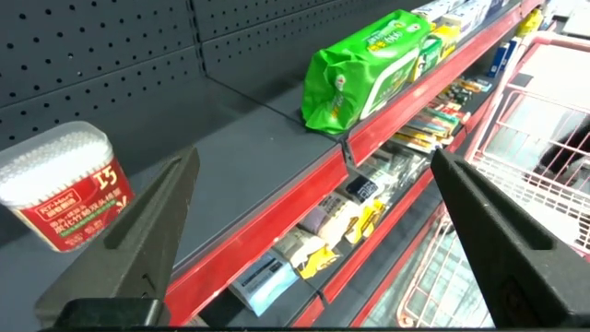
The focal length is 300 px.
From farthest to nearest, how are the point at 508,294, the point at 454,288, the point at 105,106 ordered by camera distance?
the point at 454,288
the point at 105,106
the point at 508,294

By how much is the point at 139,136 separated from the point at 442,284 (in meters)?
1.181

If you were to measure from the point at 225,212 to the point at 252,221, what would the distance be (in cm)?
2.8

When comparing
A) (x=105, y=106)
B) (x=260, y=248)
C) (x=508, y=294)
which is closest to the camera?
(x=508, y=294)

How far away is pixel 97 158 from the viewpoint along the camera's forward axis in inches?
10.10

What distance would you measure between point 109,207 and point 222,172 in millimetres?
114

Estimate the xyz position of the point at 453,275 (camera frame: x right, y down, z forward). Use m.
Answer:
(0.618, 0.398, 1.168)

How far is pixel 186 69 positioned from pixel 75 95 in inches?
6.58

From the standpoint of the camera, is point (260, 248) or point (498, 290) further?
point (260, 248)

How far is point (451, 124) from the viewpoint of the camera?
106.2 cm

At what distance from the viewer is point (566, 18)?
10.027ft

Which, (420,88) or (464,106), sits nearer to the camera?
(420,88)

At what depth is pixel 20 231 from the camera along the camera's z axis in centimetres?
30.3

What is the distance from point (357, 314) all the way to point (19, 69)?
1010mm

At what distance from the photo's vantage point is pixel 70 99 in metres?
0.411

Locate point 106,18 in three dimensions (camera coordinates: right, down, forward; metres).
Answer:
(-0.248, -0.204, 0.400)

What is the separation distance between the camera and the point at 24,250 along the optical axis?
286mm

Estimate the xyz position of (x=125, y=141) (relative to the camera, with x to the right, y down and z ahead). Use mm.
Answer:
(-216, -40, 390)

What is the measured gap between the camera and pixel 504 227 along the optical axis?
3.52 inches

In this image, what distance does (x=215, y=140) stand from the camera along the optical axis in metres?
0.387

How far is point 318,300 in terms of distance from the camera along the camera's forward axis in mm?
655

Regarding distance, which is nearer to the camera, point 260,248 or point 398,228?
point 260,248

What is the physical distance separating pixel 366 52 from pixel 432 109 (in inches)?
36.14
